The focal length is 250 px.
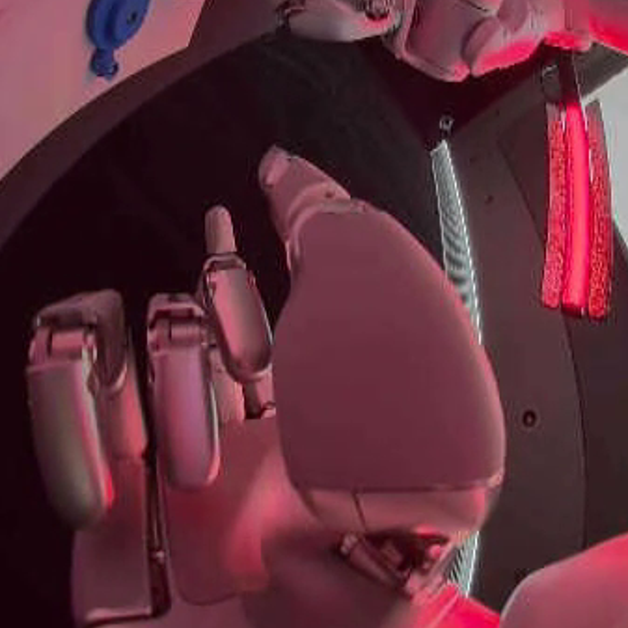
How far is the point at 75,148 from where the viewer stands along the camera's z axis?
0.525ft

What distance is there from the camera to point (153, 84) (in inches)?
9.01

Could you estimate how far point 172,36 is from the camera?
0.596 ft

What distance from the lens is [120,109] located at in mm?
196

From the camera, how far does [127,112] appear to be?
0.21 meters

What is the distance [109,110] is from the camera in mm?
179

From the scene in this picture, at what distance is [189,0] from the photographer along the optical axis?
15.8 cm
